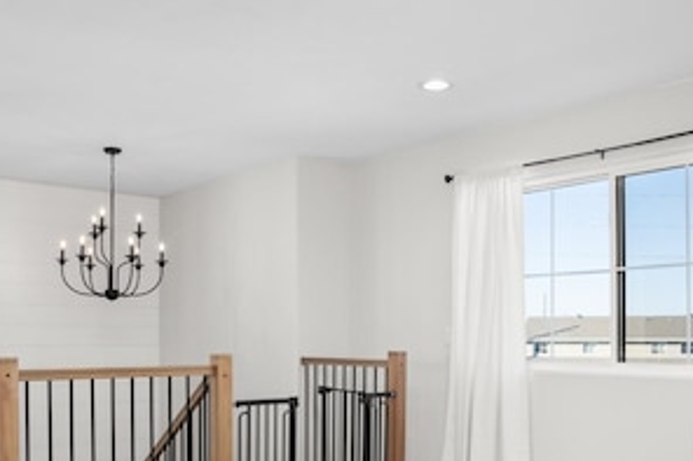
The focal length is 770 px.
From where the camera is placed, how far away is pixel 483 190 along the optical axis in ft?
16.9

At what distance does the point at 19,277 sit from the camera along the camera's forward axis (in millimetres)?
6794

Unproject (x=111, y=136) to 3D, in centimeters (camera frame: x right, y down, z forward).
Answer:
(-165, -64, 545)

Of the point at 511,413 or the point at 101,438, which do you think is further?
the point at 101,438

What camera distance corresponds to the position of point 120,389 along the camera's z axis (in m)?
7.29

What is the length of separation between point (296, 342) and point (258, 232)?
104cm

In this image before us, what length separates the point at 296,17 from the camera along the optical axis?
137 inches

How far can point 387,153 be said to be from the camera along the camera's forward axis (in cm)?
599

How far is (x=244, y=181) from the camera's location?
258 inches

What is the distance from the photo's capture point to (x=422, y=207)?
224 inches

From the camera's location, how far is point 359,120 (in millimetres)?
5074

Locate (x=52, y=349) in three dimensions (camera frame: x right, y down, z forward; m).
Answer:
(-2.70, 1.10, 6.89)

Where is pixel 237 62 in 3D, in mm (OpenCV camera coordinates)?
(-555, -840, 4001)

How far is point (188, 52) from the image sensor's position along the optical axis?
3870mm

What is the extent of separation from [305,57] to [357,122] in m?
1.23

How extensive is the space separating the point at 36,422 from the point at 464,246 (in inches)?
167

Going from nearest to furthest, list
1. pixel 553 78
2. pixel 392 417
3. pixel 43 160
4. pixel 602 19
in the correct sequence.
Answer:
pixel 602 19
pixel 553 78
pixel 392 417
pixel 43 160

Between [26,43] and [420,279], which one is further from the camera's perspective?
[420,279]

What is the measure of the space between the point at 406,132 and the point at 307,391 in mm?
2055

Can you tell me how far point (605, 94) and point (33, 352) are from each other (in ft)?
17.1

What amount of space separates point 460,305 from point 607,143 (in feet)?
4.50

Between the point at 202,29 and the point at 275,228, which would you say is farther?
the point at 275,228

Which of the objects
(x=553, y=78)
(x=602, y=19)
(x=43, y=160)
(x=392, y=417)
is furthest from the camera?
(x=43, y=160)
